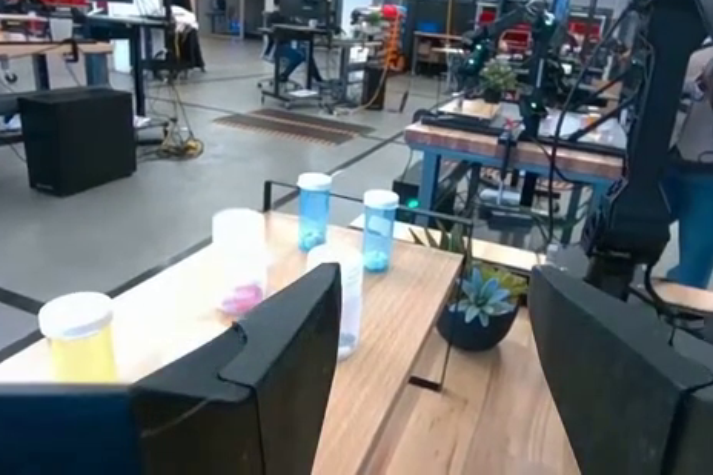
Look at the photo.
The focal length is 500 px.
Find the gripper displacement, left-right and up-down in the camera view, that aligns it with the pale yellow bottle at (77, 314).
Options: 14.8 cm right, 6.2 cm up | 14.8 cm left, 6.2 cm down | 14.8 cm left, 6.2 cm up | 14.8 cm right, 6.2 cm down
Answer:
14.8 cm left, 6.2 cm down
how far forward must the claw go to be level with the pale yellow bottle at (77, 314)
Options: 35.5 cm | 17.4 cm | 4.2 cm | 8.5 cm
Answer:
8.5 cm
